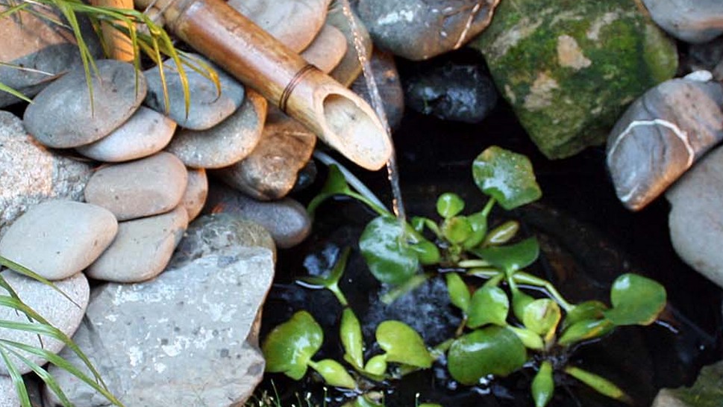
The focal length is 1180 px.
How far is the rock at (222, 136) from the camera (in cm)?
262.9
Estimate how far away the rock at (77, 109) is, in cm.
247.3
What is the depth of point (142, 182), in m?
2.494
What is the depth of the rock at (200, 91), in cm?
257.2
